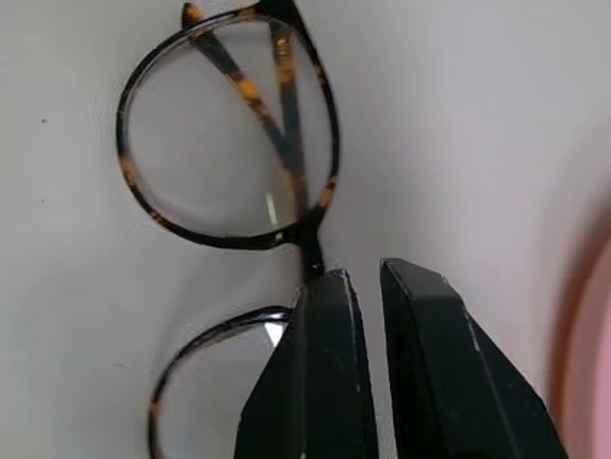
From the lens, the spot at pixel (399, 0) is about 17.5 cm away.
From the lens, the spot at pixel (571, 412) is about 17.3 cm away.
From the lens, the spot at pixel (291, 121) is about 14.7 cm away.
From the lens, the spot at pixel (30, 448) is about 10.7 cm away.
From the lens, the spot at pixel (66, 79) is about 12.0 cm away.
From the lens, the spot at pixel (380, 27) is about 16.9 cm away.
